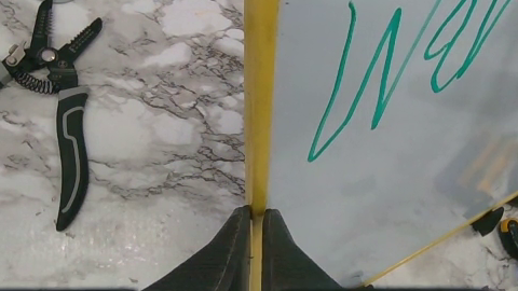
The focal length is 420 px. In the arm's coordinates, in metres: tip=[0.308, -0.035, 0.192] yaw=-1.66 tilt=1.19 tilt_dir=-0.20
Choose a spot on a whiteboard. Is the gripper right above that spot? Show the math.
Whiteboard: pixel (486, 86)
Spot straight below the gripper: (203, 258)
Error right in the image ≈ 0.089 m
Error up in the image ≈ 0.054 m
Image right, in the arm's axes = (cos(yaw), sin(yaw)) = (cos(-1.66), sin(-1.66)) = (-0.089, -0.996)
Image up, in the arm's axes = (-sin(yaw), cos(yaw)) = (0.996, -0.089)
Move = error right × image right + error up × image up = 0.089 × (-0.089, -0.996) + 0.054 × (0.996, -0.089) = (0.046, -0.093) m
Goal = tip + move = (0.308, -0.035) + (0.046, -0.093) = (0.354, -0.128) m
Distance to move = √(0.046² + (-0.093)²) = 0.104 m
Lined up (within 0.02 m)? 0.104 ≥ 0.02, so no
